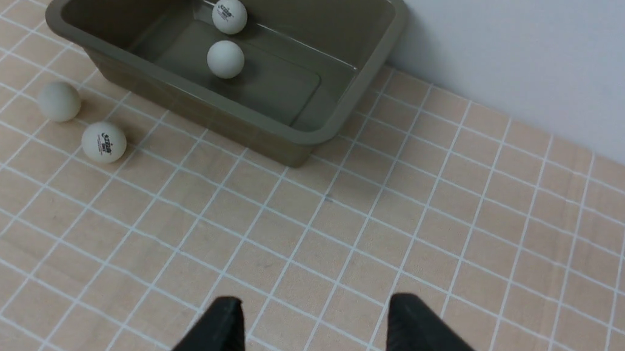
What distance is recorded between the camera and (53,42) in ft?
2.021

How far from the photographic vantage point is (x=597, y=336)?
0.497 meters

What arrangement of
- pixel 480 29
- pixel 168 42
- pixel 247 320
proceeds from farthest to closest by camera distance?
pixel 168 42
pixel 480 29
pixel 247 320

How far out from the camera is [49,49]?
1.996ft

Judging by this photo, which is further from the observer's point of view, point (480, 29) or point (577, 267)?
point (480, 29)

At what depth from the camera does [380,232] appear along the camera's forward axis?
52.9 centimetres

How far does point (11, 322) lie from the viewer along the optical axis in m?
0.441

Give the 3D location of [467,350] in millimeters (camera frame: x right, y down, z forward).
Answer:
(25, 28, 88)

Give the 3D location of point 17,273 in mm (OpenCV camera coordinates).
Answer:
(-251, 84, 464)

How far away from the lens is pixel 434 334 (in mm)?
95

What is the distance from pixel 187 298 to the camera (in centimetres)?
46.9

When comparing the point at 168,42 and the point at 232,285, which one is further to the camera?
the point at 168,42

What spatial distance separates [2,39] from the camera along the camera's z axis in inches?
23.99

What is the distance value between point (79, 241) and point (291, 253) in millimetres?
191

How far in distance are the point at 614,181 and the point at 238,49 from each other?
16.88 inches

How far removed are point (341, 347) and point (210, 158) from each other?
226mm

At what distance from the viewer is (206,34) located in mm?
651

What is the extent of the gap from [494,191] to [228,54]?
31.5cm

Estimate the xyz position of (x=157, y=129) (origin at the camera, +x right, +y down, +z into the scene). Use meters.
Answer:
(-0.159, -0.047, 0.566)

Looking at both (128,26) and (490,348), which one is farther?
(128,26)

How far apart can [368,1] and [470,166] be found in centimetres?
20.5

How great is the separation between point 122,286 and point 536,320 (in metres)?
0.368

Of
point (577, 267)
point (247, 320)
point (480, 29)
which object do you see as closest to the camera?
point (247, 320)
